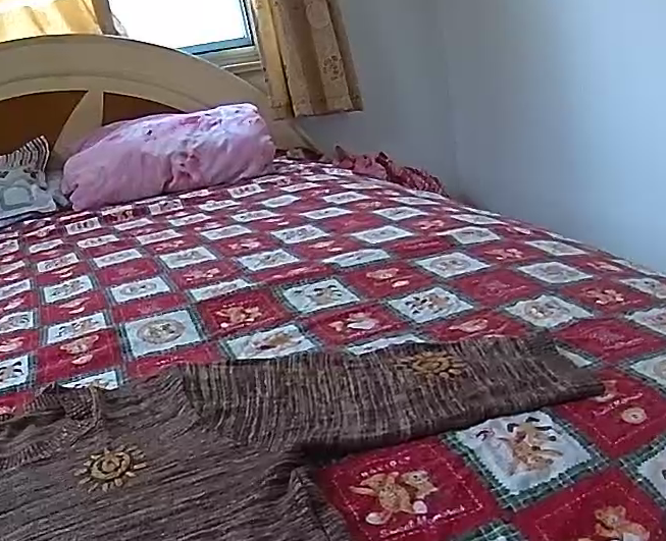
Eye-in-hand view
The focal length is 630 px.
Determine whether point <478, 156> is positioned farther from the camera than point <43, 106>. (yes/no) yes
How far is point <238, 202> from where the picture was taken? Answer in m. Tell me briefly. 1.34m from the camera.
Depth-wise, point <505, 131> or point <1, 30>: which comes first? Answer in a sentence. That's point <1, 30>.
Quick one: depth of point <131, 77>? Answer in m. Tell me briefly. About 1.85m.
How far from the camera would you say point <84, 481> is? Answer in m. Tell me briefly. Close to 0.39m.
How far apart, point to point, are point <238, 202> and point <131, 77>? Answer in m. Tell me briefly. roughly 0.80m
